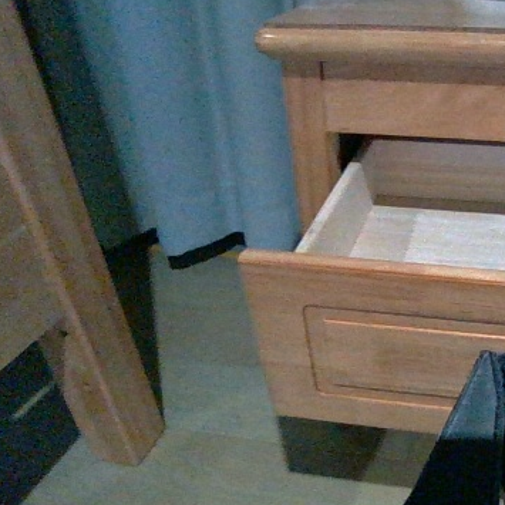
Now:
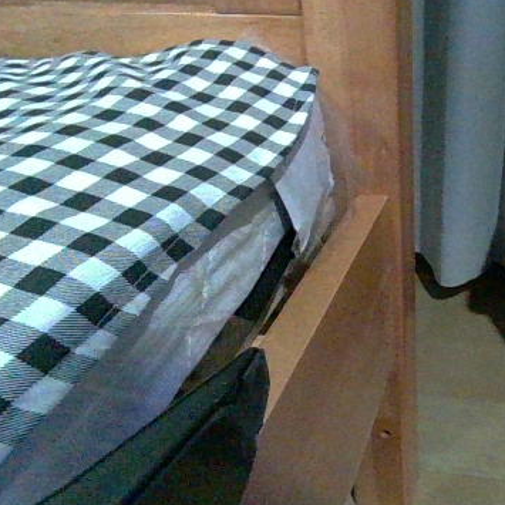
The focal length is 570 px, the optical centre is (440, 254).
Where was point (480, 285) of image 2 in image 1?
hidden
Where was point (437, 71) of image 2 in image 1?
hidden
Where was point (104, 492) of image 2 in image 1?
on the gripper
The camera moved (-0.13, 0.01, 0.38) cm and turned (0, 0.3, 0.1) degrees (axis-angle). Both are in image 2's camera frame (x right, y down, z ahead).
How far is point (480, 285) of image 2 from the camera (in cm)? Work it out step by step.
In image 1: hidden, so can't triangulate
Depth ~ 101.4 cm
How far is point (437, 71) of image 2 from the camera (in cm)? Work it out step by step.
In image 1: hidden, so can't triangulate
Depth ~ 76.7 cm
